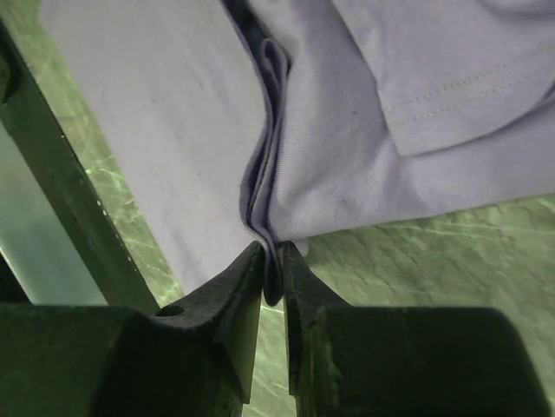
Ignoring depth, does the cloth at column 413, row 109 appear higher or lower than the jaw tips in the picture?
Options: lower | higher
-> higher
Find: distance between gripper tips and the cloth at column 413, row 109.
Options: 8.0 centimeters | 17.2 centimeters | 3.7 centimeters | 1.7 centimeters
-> 8.0 centimeters
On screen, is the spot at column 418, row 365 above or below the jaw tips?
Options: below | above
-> below
